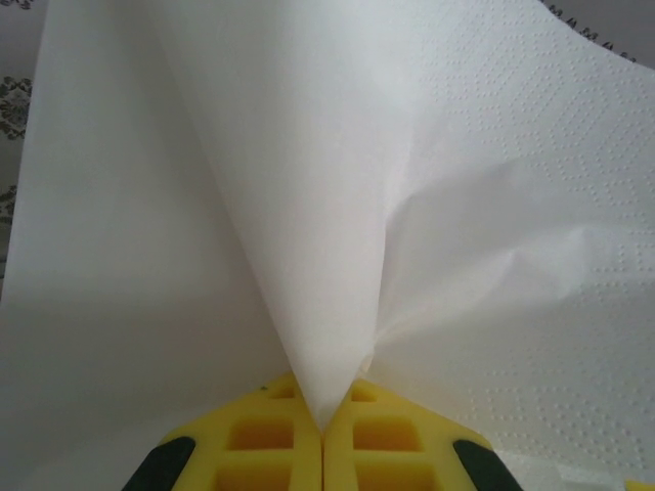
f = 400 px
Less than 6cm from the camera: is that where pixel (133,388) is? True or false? false
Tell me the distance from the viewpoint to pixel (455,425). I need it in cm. approximately 6.8cm
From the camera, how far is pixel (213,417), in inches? approximately 2.8in
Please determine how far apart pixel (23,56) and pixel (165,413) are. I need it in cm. approximately 38.9cm
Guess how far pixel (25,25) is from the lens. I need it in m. approximately 0.342m
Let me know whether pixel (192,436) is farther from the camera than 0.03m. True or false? true
